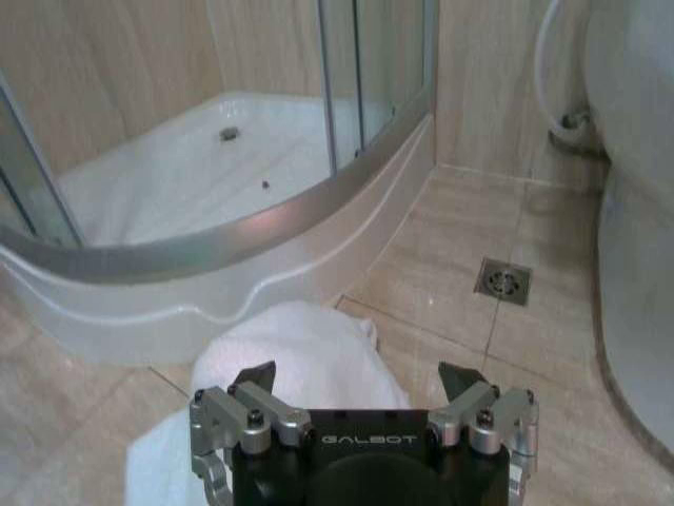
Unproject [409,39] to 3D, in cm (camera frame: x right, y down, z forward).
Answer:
(16.1, -39.3, 81.5)

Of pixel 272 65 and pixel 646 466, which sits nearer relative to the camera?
pixel 646 466

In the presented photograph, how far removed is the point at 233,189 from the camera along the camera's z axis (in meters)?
0.885

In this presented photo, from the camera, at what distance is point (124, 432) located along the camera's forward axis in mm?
536

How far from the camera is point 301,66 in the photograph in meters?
1.010

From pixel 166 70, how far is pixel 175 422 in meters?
0.933

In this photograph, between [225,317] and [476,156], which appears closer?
[225,317]

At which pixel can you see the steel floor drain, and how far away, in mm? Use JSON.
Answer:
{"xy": [503, 278], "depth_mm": 680}

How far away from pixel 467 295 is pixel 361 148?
0.294 meters

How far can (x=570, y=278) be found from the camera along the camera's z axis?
0.659 m

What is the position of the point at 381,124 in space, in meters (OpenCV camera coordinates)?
(0.089, -0.222, 0.756)

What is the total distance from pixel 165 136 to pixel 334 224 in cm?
75.2

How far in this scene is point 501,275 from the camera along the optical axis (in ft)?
2.251

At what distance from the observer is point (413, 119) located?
0.834 m

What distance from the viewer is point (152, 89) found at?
3.441 ft

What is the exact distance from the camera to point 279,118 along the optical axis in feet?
3.609

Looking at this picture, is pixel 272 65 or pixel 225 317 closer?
pixel 225 317

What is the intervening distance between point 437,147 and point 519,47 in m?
0.267
